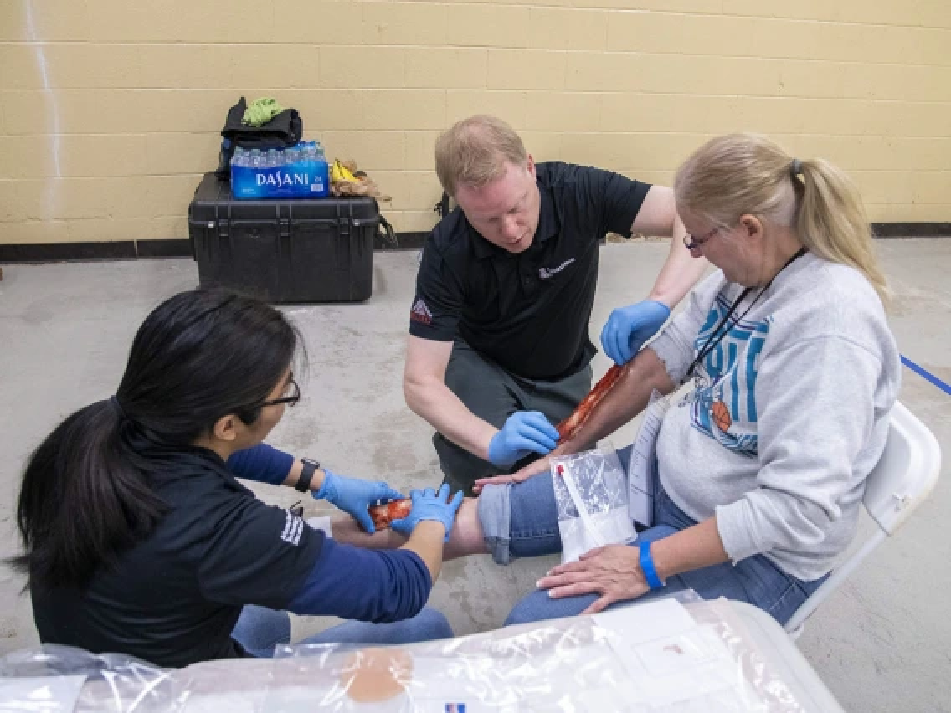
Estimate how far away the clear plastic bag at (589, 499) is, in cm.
142.3
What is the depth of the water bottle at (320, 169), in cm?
316.2
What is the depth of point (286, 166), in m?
3.129
